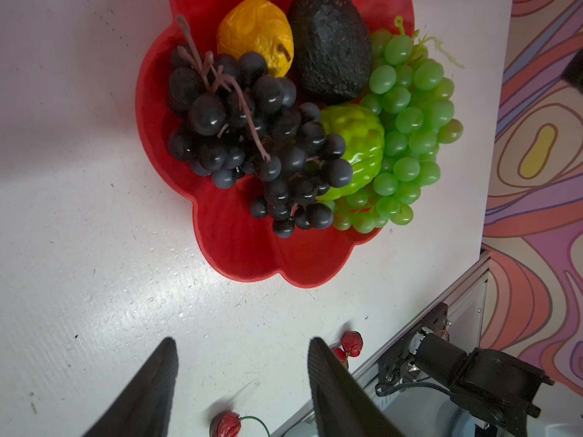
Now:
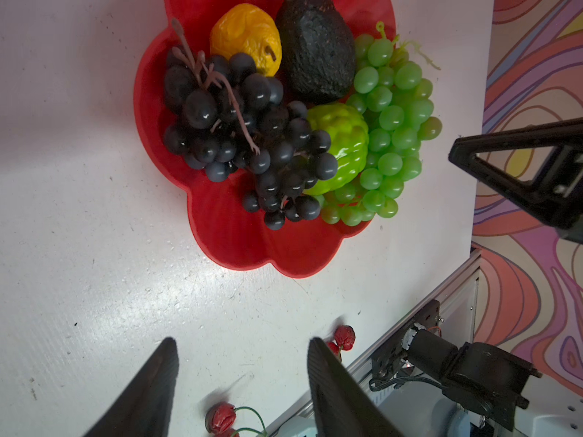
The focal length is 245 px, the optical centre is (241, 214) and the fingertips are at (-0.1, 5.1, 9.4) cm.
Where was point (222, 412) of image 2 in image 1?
[227, 421]
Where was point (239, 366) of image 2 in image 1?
[244, 374]
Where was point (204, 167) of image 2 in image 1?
[210, 174]
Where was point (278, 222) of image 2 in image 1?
[287, 230]
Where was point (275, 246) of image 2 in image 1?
[284, 255]
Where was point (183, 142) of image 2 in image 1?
[189, 148]
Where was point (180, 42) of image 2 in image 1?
[186, 40]
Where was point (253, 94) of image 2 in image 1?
[264, 98]
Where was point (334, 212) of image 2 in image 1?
[345, 218]
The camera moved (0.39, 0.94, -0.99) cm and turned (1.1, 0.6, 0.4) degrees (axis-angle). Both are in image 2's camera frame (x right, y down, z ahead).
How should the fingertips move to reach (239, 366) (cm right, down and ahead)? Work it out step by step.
Same point in image 1: (244, 374)
Lens distortion: small
Without the rotation = (244, 374) rotated by (-1.1, -0.6, -0.4) degrees = (243, 381)
Disparity in y = 381 − 366 = 15 px
Pixels from centre = 381 − 214 = 167 px
Depth = (focal length × move down − pixels from centre × move ahead) ÷ disparity = (245 × 0.94 − 167 × (-0.99)) ÷ 15 = (230.3 − (-165.33)) ÷ 15 = 395.63 ÷ 15 = 26.4 cm
Right of the camera ≈ -0.2 cm
Down from the camera ≈ 15.4 cm
From the fingertips = (right, down, depth) − fingertips = (-0.2, 15.4, 26.4) − (-0.1, 5.1, 9.4) = (-0.1, 10.3, 17.0) cm
Between the fingers? no
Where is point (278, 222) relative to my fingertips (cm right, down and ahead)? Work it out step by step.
Same point in image 1: (287, 230)
Lens distortion: small
Without the rotation = (287, 230) rotated by (-1.1, -0.6, -0.4) degrees = (285, 234)
Disparity in y = 234 − 222 = 12 px
Pixels from centre = 234 − 214 = 20 px
Depth = (focal length × move down − pixels from centre × move ahead) ÷ disparity = (245 × 0.94 − 20 × (-0.99)) ÷ 12 = (230.3 − (-19.8)) ÷ 12 = 250.1 ÷ 12 = 20.8 cm
Right of the camera = (x − centre x) × depth ÷ focal length = (278 − 241) × 20.8 ÷ 245 = 3.1 cm
Down from the camera = (y − centre y) × depth ÷ focal length = (222 − 214) × 20.8 ÷ 245 = 0.7 cm
From the fingertips = (right, down, depth) − fingertips = (3.1, 0.7, 20.8) − (-0.1, 5.1, 9.4) = (3.2, -4.4, 11.4) cm
Between the fingers? no
